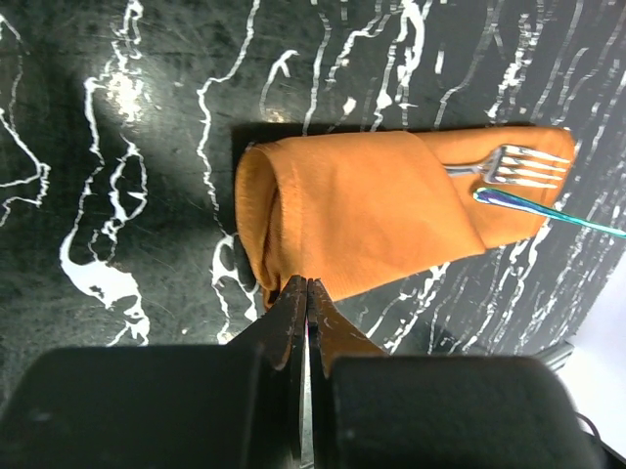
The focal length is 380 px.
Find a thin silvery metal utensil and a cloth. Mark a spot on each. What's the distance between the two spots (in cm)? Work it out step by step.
Thin silvery metal utensil: pixel (510, 165), depth ≈ 25.0 cm
Cloth: pixel (357, 212), depth ≈ 16.9 cm
Gap in the image plane ≈ 11.6 cm
Depth gap = 25.0 - 16.9 = 8.1 cm
Straight-line distance = √(gap in the image plane² + depth gap²) = √(11.6² + 8.1²) = 14.1 cm
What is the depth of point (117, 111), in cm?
11.7
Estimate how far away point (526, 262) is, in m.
0.38
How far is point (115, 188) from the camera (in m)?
0.12
